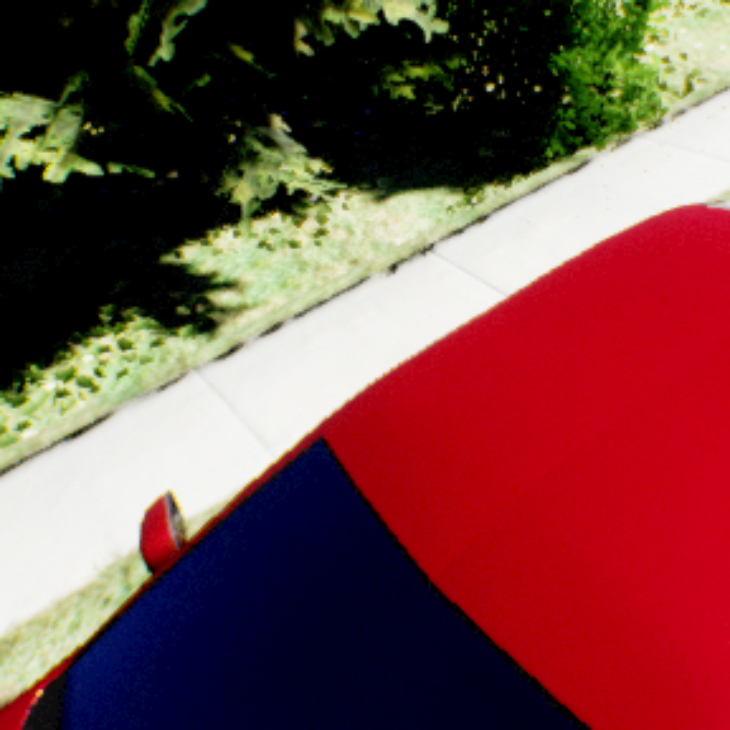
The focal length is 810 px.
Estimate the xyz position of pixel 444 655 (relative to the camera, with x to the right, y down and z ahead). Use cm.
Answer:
(17, 59, 173)

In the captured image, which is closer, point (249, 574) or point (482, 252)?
point (249, 574)

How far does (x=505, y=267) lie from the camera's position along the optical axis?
535 centimetres

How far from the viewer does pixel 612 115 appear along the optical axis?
19.9ft

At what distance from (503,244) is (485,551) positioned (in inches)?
160

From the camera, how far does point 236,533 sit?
228 cm

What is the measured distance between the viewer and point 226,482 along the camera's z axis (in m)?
4.40

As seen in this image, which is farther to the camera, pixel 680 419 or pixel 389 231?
pixel 389 231

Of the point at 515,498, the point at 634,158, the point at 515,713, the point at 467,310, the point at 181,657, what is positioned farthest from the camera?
the point at 634,158

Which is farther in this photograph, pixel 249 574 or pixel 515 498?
pixel 249 574

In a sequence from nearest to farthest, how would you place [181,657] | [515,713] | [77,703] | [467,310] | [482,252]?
1. [515,713]
2. [181,657]
3. [77,703]
4. [467,310]
5. [482,252]

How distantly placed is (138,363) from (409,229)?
2201mm

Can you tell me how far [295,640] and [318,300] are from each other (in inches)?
148

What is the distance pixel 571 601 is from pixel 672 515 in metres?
0.29

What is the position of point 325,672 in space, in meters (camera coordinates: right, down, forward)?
(-0.07, 0.66, 1.86)

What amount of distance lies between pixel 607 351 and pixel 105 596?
282cm

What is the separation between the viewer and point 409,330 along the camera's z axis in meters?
5.05

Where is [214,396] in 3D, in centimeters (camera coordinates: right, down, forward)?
(-87, 16, 500)

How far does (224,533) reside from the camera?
91.1 inches

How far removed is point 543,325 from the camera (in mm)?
2290

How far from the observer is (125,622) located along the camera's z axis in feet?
7.82

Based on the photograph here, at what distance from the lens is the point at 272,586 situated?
82.2 inches

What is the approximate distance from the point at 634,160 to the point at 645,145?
0.28 m
